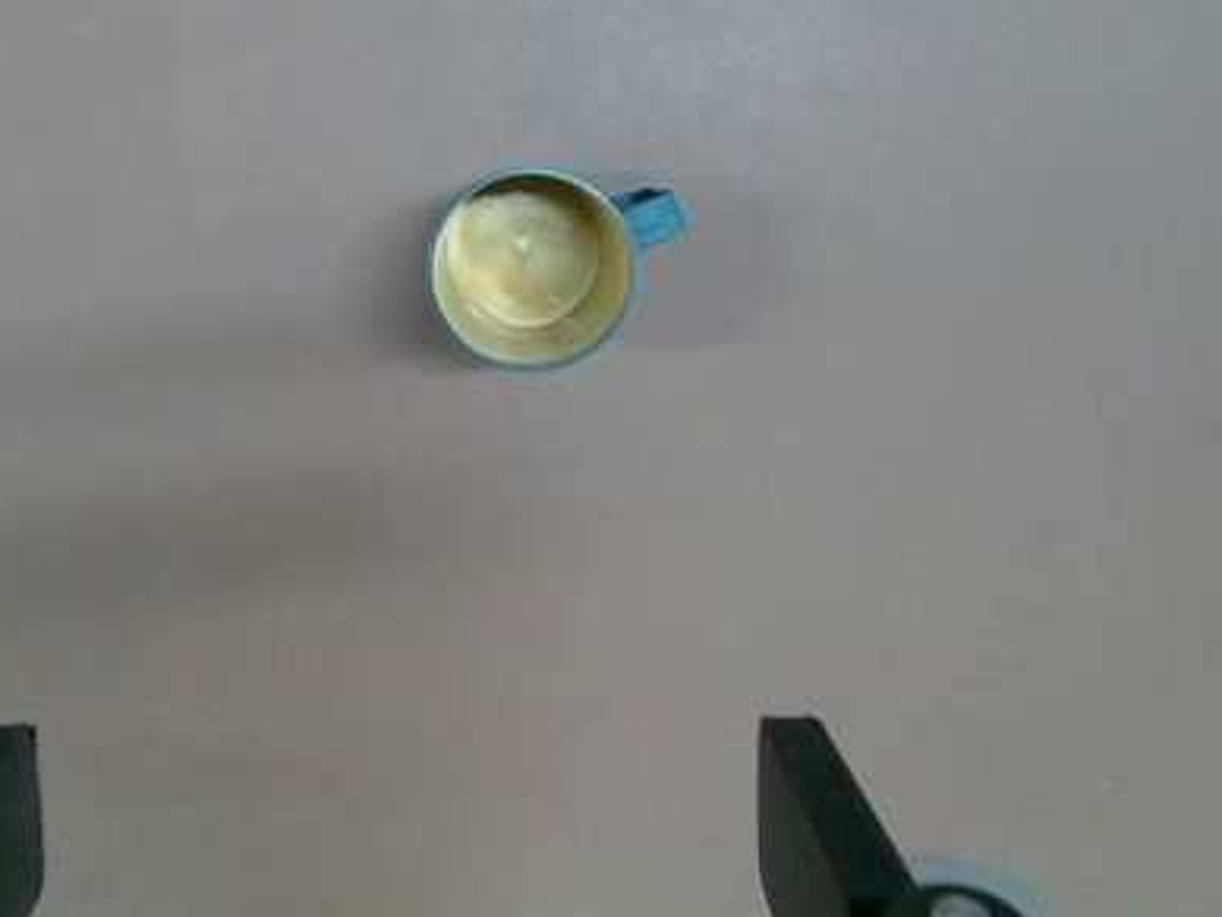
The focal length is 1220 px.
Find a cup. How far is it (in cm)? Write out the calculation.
Position in the image: (540, 247)
Edges: (433, 253), (635, 287)
Size in pixels = √((635 − 433)² + (287 − 253)²) = 205 px
Actual size ≈ 9.4 cm
Depth = focal length × actual size ÷ size in pixels = 1220 × 9.4 ÷ 205 = 55.9 cm
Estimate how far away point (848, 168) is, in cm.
57.2
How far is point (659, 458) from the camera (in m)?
0.588
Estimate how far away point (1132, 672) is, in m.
0.599
